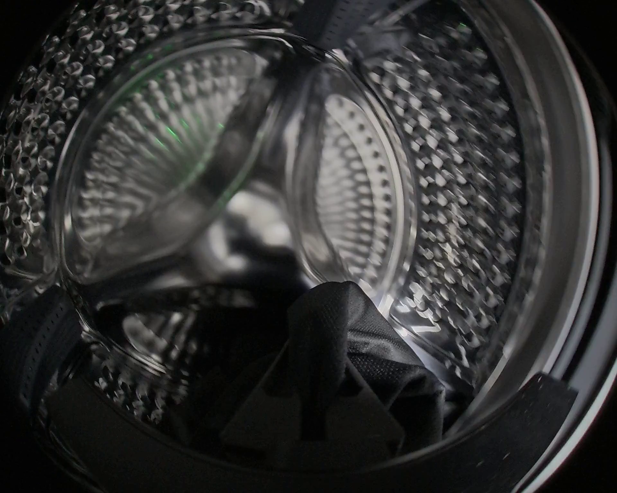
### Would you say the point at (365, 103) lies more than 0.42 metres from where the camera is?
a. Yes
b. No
b.

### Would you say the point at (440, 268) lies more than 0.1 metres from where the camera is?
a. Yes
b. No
a.

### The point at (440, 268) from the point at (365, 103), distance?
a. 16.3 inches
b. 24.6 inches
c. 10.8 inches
c.

